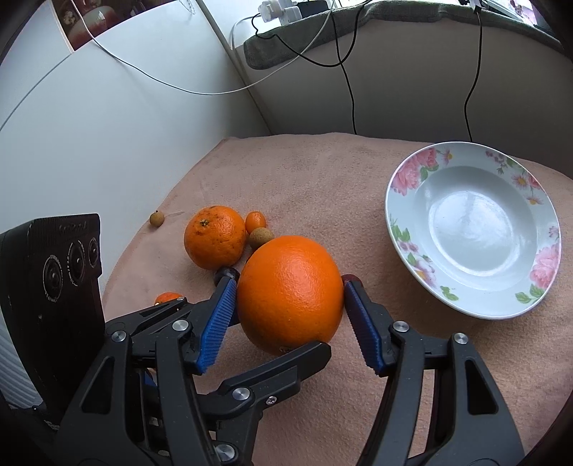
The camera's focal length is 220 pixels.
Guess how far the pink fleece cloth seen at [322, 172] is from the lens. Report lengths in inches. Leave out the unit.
10.6
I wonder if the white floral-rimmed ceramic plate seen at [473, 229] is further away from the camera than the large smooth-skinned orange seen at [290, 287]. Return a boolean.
True
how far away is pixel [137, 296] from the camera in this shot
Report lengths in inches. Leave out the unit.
10.3
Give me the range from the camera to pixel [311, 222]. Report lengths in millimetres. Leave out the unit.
227
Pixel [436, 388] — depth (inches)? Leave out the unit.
2.2
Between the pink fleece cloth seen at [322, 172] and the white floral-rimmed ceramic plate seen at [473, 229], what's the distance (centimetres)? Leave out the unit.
18.7
